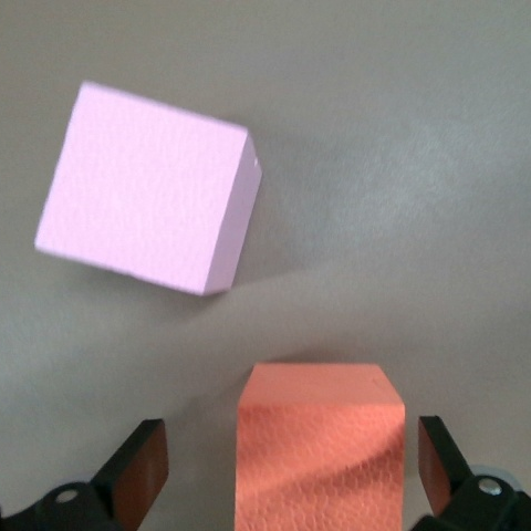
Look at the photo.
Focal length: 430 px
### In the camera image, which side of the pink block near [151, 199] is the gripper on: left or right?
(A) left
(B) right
(B) right

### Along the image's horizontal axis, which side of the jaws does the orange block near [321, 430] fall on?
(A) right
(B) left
(A) right

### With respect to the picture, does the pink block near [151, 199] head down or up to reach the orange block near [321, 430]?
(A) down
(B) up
(A) down

